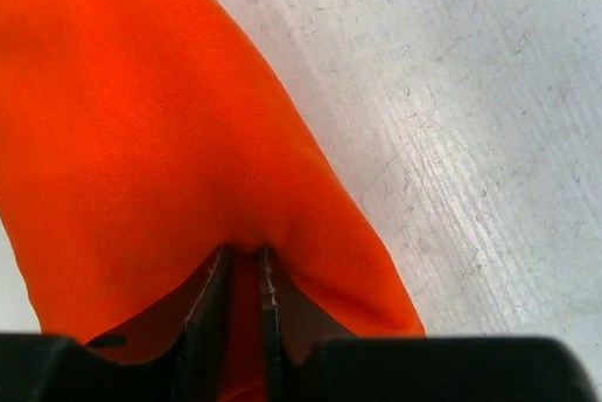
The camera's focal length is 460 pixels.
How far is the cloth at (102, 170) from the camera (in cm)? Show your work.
Real size ≈ 10.1 cm
Endpoints: (7, 231), (268, 65)
Size in the image = √((268 − 7)² + (231 − 65)²) = 309 px
Depth = focal length × real size ÷ size in the image = 460 × 10.1 ÷ 309 = 15.0 cm
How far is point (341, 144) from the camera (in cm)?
17.4
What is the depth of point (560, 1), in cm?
15.5
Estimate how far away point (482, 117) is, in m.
0.162
